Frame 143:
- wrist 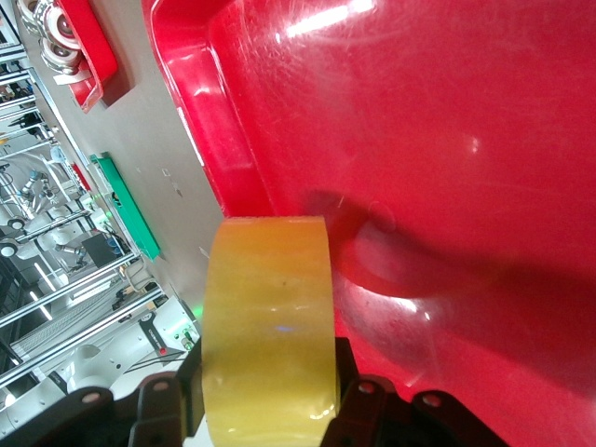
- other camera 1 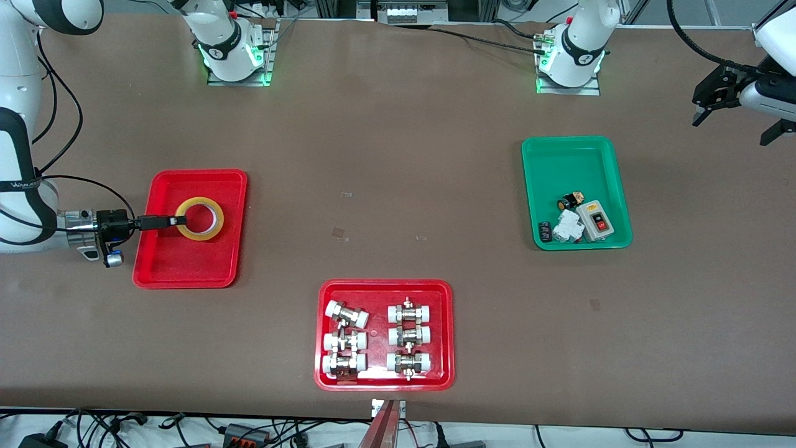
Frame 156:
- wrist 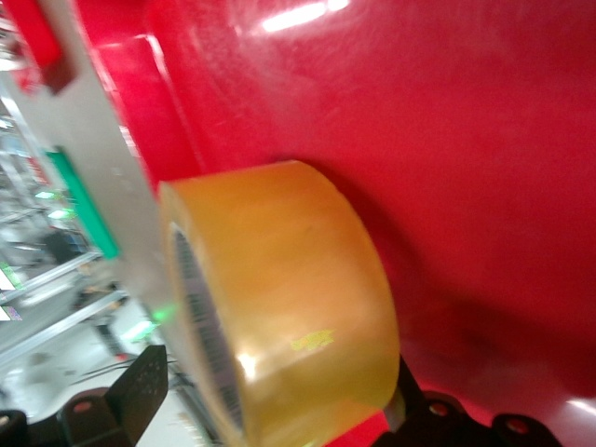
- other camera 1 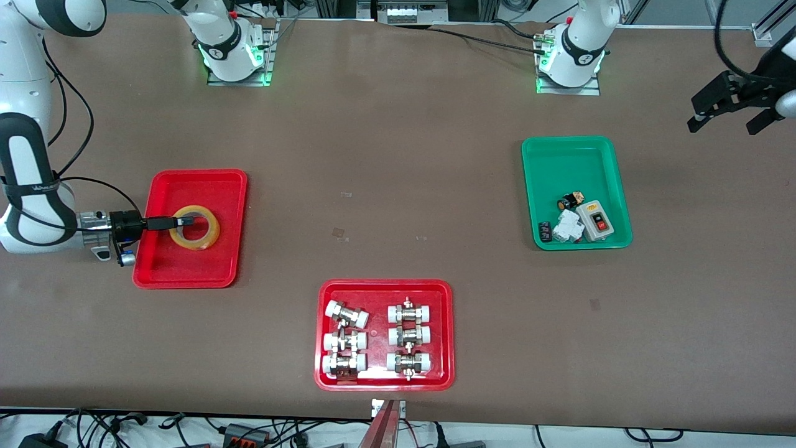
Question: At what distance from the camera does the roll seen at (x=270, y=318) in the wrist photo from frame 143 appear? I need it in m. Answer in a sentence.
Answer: The photo places the roll seen at (x=270, y=318) in the wrist photo from frame 143 at a depth of 0.133 m.

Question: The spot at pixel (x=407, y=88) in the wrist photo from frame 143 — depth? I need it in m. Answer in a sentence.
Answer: The spot at pixel (x=407, y=88) in the wrist photo from frame 143 is at a depth of 0.125 m.

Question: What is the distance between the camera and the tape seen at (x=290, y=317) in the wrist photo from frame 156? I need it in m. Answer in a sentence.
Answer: The z-distance from the camera to the tape seen at (x=290, y=317) in the wrist photo from frame 156 is 0.096 m.

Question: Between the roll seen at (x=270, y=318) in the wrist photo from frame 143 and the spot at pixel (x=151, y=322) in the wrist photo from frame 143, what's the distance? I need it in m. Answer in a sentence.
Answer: The Euclidean distance from the roll seen at (x=270, y=318) in the wrist photo from frame 143 to the spot at pixel (x=151, y=322) in the wrist photo from frame 143 measures 1.183 m.

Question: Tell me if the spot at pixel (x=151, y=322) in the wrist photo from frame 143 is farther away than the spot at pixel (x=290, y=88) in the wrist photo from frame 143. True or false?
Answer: True.

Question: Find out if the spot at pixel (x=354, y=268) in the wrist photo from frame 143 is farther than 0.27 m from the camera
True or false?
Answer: False.

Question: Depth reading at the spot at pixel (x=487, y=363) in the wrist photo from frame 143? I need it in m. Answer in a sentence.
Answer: From the look of it, the spot at pixel (x=487, y=363) in the wrist photo from frame 143 is 0.161 m from the camera.

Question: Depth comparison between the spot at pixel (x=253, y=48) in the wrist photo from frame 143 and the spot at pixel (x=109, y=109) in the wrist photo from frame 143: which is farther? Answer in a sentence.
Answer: In terms of distance to the camera, between the spot at pixel (x=253, y=48) in the wrist photo from frame 143 and the spot at pixel (x=109, y=109) in the wrist photo from frame 143 the larger belongs to the spot at pixel (x=109, y=109) in the wrist photo from frame 143.

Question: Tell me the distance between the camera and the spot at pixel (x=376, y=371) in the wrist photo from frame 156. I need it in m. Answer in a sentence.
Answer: The spot at pixel (x=376, y=371) in the wrist photo from frame 156 is at a depth of 0.107 m.

